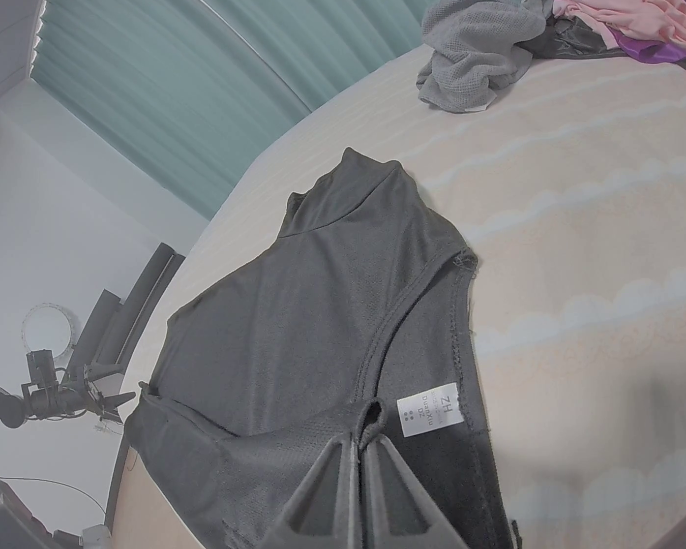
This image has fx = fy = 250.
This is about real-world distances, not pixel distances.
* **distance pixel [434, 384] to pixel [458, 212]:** 124 mm
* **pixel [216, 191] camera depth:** 2270 mm
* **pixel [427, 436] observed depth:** 101 mm
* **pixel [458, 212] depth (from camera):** 176 mm
